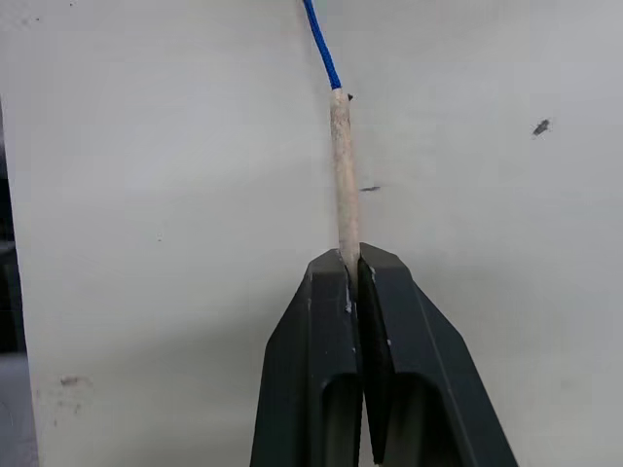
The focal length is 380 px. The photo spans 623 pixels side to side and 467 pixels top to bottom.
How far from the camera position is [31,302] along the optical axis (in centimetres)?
10.1

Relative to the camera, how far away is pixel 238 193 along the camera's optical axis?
110mm

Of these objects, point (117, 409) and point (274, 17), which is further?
point (274, 17)

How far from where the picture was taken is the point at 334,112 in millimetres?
116

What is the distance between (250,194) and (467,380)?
0.073 meters

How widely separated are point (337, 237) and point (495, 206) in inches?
1.89

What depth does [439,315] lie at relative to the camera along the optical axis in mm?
69

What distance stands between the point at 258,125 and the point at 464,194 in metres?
0.065

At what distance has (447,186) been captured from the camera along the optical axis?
111 mm

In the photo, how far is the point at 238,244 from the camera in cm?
10.6

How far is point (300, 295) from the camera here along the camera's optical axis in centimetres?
7.5

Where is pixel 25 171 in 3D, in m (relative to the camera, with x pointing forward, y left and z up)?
(0.111, 0.084, 0.017)

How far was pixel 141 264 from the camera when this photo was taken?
4.12 inches

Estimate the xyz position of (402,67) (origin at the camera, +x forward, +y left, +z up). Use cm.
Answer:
(12.2, -2.9, 5.2)

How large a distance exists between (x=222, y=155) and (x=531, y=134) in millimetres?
96

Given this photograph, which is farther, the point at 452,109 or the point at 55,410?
the point at 452,109

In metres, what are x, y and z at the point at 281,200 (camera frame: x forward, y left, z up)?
(0.108, 0.008, 0.008)

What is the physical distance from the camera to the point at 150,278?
0.340 ft

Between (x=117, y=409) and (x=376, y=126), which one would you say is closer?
(x=117, y=409)

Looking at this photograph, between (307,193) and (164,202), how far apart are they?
0.041m

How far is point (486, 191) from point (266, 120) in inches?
2.71
